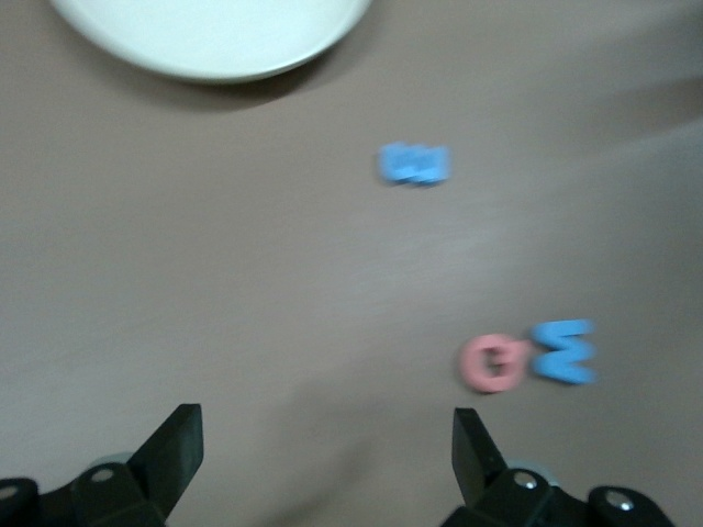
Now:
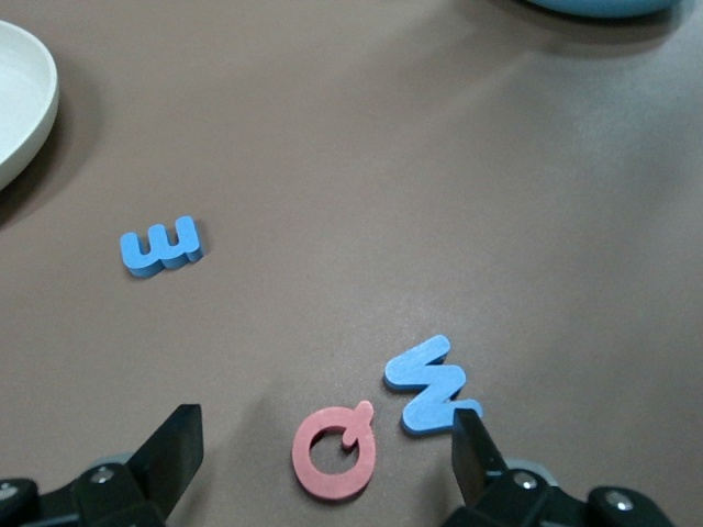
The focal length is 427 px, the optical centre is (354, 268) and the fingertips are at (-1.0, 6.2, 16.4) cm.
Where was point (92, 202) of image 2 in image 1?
[359, 101]
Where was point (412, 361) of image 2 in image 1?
[557, 330]
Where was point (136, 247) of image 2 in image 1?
[394, 160]
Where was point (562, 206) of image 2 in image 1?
out of view
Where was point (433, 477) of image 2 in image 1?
[540, 403]
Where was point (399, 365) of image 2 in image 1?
[546, 329]
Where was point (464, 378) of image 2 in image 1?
[593, 353]
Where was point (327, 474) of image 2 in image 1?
[480, 375]
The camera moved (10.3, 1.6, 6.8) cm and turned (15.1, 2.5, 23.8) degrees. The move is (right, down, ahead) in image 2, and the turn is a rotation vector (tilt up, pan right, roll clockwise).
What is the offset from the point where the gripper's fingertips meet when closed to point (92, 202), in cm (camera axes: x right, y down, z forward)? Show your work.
Same point in image 1: (359, 101)
Lens distortion: small
With the camera's turn undone = (359, 101) rotated by (-15.1, -2.5, -23.8) degrees = (299, 233)
Parallax in x = 299 - 92 = 207 px
Pixels from centre = 299 - 354 = -55 px
Depth = (focal length * move right - pixels from centre * move ahead) / parallax = (427 * 10.3 - (-55) * 6.8) / 207 = (4398.1 - (-374)) / 207 = 4772.1 / 207 = 23.1 cm
Right of the camera: about -14.4 cm
Down from the camera: about -3.6 cm
Offset = (right, down, depth) - fingertips = (-14.4, -3.6, 23.1) - (-1.0, 6.2, 16.4) = (-13.4, -9.8, 6.7) cm
Between the fingers? no
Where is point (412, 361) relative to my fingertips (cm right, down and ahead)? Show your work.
Same point in image 1: (557, 330)
Lens distortion: small
With the camera's turn undone = (557, 330) rotated by (-15.1, -2.5, -23.8) degrees = (575, 357)
Parallax in x = 575 - 412 = 163 px
Pixels from centre = 575 - 354 = 221 px
Depth = (focal length * move right - pixels from centre * move ahead) / parallax = (427 * 10.3 - 221 * 6.8) / 163 = (4398.1 - 1502.8) / 163 = 2895.3 / 163 = 17.8 cm
Right of the camera = (x - centre x) * depth / focal length = (412 - 354) * 17.8 / 427 = 2.4 cm
Down from the camera = (y - centre y) * depth / focal length = (361 - 268) * 17.8 / 427 = 3.9 cm
Offset = (right, down, depth) - fingertips = (2.4, 3.9, 17.8) - (-1.0, 6.2, 16.4) = (3.4, -2.3, 1.4) cm
Between the fingers? no
